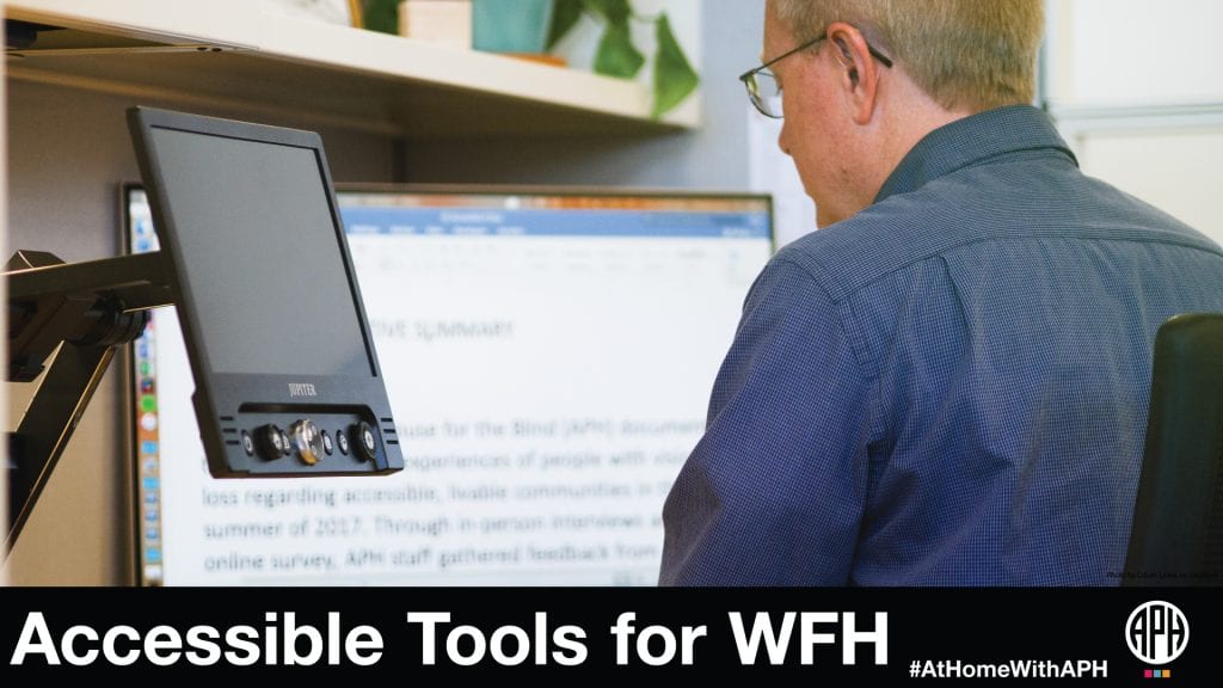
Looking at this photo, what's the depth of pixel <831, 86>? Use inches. 64.2 in.
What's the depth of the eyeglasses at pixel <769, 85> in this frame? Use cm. 202.6 cm.
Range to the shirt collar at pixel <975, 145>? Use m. 1.562 m.
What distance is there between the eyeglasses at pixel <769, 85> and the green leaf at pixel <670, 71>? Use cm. 8.9 cm.
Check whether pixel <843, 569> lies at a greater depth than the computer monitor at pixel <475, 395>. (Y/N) N.
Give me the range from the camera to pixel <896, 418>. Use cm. 145.7 cm.
